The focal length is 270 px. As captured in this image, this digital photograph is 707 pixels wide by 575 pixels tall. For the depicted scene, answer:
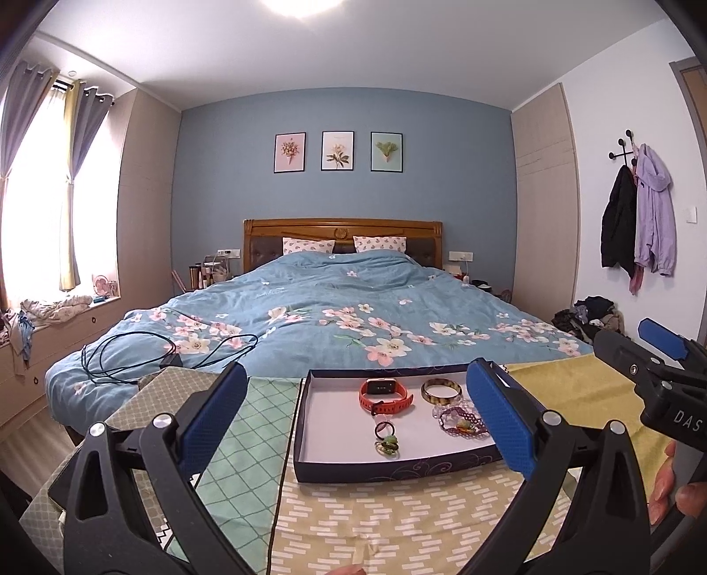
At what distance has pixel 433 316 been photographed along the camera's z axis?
1.08 meters

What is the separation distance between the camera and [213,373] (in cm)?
38.6

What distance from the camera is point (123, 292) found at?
1.70 m

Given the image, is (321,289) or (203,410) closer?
(203,410)

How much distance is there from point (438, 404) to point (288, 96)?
2846mm

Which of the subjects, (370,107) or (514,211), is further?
(514,211)

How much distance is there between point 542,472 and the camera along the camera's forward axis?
0.136 feet

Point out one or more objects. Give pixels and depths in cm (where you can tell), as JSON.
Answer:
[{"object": "dark tray", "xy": [305, 425]}, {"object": "small ring", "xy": [382, 427]}, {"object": "patterned cloths", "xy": [248, 425], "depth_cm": 28.2}, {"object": "orange watch", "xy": [385, 394], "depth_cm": 36.9}, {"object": "purple beaded bracelet", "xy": [460, 420]}, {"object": "bed", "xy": [336, 305], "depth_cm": 98.0}]

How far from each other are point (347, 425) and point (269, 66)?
8.406 feet

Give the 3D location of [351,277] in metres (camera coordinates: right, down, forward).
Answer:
(-0.034, -0.045, 1.712)

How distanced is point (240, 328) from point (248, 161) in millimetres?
2028

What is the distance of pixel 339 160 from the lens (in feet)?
7.54

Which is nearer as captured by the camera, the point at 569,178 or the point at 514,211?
the point at 569,178

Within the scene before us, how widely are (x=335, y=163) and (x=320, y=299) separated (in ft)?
5.65

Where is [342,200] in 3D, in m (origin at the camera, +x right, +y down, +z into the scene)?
(-0.124, -0.762, 2.364)

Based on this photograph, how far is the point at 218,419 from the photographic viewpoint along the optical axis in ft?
0.26

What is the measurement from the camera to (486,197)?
236.4 centimetres

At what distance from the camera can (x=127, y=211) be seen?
166.7 centimetres
